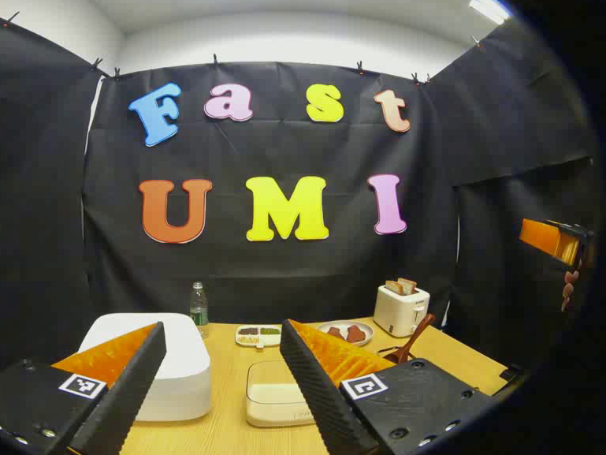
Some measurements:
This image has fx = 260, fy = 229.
Q: If I'm looking through this camera, how far away is pixel (201, 275) in metres?
A: 0.897
Q: For this image, determine the depth of the lidded rice cooker at pixel (184, 374). Report lengths in metres.
A: 0.269
Q: How far does pixel (430, 140) sit from the lidded rice cooker at pixel (184, 374) in metres?
A: 1.367
Q: How far away does pixel (430, 140) sit from the point where this was shot in metres?
A: 1.093
Q: Guess how far pixel (371, 84) is from the lens. Report lengths in metres.
A: 1.067
